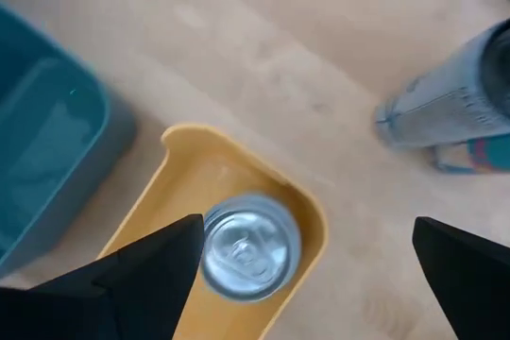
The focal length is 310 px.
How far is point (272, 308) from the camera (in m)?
0.230
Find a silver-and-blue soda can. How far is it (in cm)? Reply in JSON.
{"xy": [502, 89], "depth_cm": 15.2}
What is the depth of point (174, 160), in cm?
25.0
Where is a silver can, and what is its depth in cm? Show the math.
Location: (251, 254)
Opposite edges: (251, 195), (251, 301)
Size in the image = 301 − 195 = 106 px
True size ≈ 6.1 cm
Depth = focal length × true size ÷ size in the image = 310 × 6.1 ÷ 106 = 17.8 cm
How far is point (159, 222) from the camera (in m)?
0.288
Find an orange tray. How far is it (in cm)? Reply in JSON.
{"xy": [209, 171], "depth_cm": 29.2}
